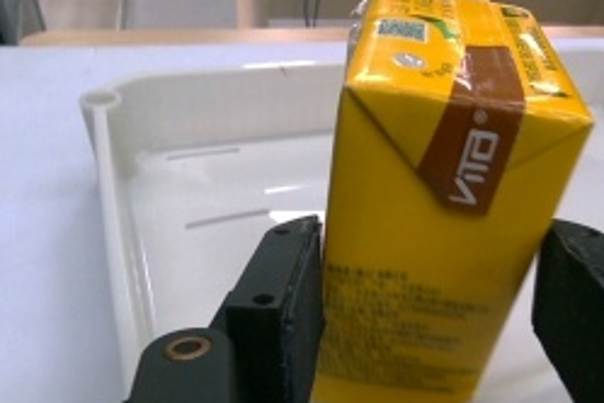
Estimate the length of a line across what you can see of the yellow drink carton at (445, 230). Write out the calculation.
Actual span ≈ 3.9 cm
Endpoints: (326, 212), (540, 245)
Span in the image = √((540 - 326)² + (245 - 212)²) = 217 px
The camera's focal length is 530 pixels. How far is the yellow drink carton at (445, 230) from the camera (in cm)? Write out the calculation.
Distance = focal length × actual span / span in the image = 530 × 3.9 / 217 = 9.5 cm
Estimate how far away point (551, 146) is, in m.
0.08
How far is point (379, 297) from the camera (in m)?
0.10
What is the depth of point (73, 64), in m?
0.32
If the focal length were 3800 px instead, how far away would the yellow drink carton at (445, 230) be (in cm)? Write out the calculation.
Distance = focal length × actual span / span in the image = 3800 × 3.9 / 217 = 68.3 cm
